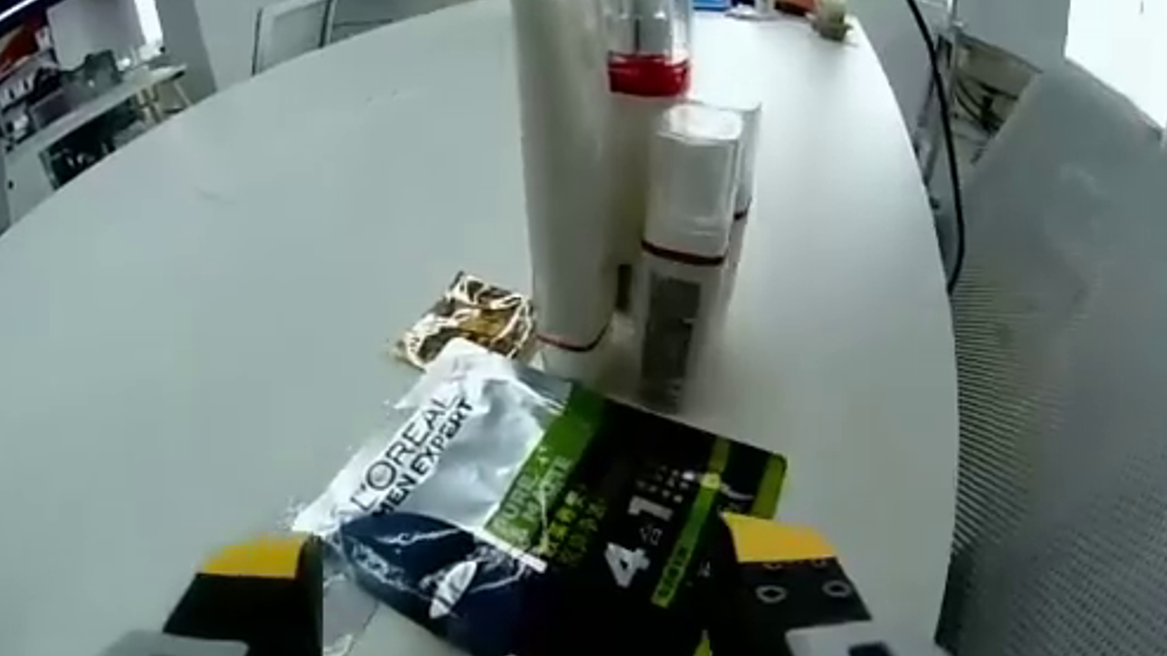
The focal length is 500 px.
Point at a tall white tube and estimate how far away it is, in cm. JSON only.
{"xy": [557, 22], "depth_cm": 12.2}
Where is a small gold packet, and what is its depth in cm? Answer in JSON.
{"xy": [484, 312], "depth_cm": 25.6}
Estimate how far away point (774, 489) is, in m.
0.161
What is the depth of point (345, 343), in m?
0.251
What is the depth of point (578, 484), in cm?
17.4
